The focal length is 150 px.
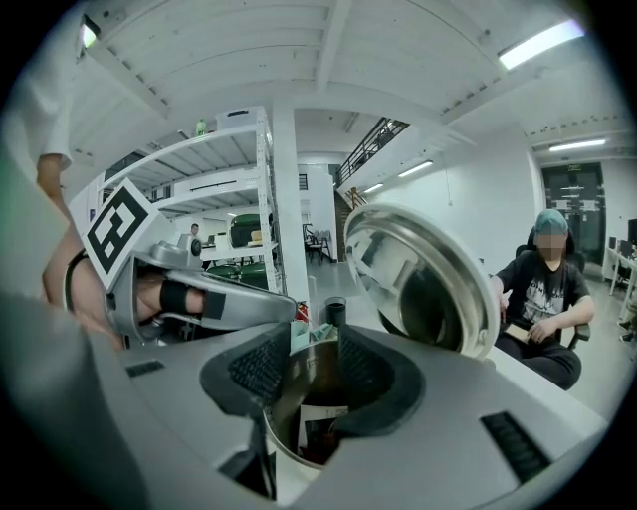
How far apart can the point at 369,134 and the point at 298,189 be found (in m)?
4.249

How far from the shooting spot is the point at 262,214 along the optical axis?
0.899 m

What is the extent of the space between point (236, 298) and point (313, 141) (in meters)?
8.066

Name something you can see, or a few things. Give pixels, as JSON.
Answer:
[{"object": "dark tea bag", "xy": [324, 430]}, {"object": "open metal kettle", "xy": [290, 393]}]

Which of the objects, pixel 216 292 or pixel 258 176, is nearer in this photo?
pixel 216 292

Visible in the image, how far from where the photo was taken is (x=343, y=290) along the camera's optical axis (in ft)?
7.389

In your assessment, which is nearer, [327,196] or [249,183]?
[249,183]

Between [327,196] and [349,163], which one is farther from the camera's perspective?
[349,163]

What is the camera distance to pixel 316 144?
20.597 feet

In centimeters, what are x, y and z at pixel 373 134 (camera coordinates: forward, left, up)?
(371.9, -172.6, 355.3)

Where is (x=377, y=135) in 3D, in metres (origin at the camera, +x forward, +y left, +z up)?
(3.677, -1.832, 3.495)

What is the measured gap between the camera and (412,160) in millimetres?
3326

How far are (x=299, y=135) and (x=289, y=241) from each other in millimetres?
6988

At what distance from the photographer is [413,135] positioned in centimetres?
224.0

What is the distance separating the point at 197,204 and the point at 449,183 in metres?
4.668

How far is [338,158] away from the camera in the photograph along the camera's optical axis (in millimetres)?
7079

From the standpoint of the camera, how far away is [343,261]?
3653mm

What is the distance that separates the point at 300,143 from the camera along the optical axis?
20.389ft
